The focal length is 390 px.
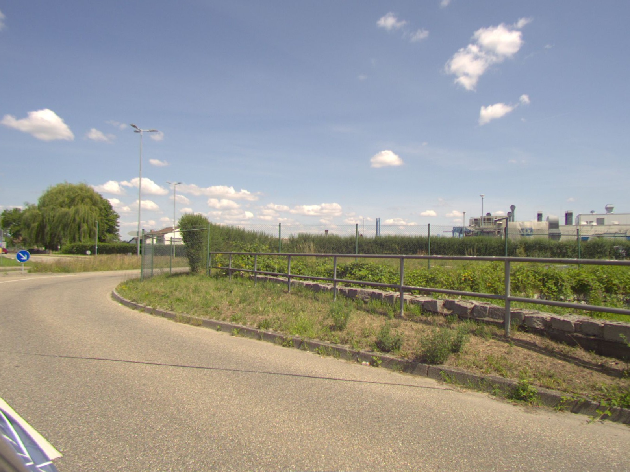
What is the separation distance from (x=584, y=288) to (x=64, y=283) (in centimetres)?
2064

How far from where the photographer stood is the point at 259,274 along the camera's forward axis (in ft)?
43.7

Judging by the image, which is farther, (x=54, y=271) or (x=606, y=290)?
(x=54, y=271)

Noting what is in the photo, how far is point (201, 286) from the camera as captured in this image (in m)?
11.9

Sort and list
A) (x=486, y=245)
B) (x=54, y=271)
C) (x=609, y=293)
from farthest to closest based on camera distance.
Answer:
(x=486, y=245) > (x=54, y=271) > (x=609, y=293)

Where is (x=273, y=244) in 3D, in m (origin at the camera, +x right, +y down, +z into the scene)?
(-2.96, 0.55, 27.93)

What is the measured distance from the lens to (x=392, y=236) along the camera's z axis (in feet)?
108

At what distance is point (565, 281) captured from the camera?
13751 millimetres

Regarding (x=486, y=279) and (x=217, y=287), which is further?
(x=486, y=279)

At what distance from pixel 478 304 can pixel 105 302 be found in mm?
10930

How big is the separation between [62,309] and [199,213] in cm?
757

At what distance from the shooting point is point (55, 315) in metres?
8.46

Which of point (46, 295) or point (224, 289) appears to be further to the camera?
point (46, 295)

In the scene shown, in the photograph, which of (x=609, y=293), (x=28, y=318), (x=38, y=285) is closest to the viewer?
(x=28, y=318)

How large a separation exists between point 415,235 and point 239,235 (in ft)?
52.4

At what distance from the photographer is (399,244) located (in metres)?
32.9

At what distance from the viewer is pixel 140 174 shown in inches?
1178

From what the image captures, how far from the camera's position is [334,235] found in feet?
106

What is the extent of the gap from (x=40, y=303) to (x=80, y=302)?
0.91 m

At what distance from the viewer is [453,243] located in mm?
32005

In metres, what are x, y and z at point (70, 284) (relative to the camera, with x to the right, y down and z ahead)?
(-10.17, 1.95, 16.59)

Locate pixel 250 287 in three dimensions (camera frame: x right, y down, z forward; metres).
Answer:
(-1.73, 1.35, 10.63)

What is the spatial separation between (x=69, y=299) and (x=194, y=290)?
3.63 m
